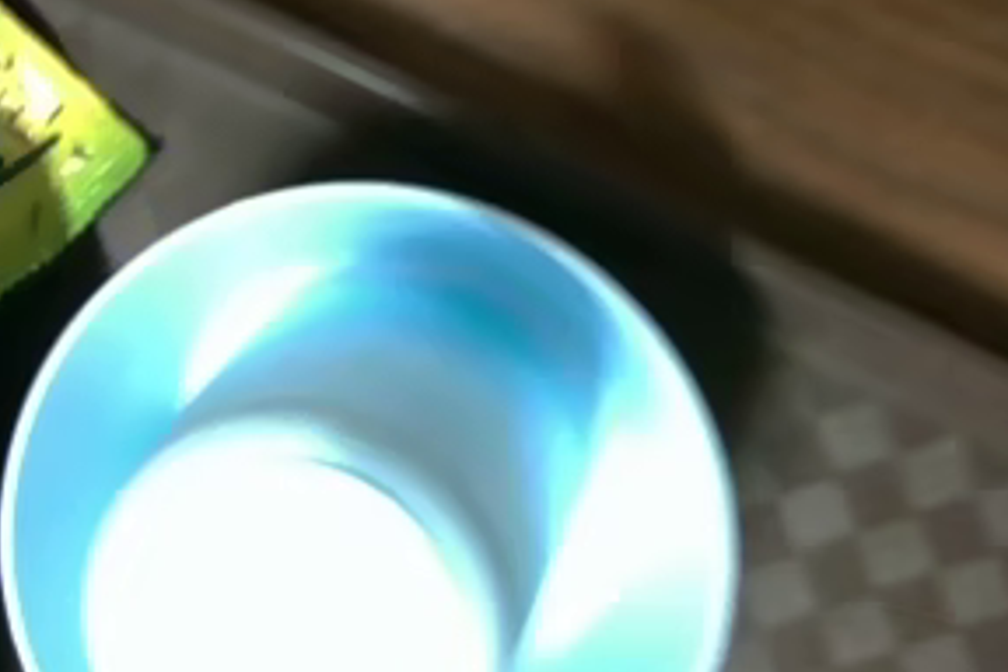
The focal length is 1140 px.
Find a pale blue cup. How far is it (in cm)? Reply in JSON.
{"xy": [372, 502], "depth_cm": 14.3}
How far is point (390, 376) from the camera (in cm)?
16.6
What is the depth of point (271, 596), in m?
0.14
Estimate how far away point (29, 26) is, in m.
0.23
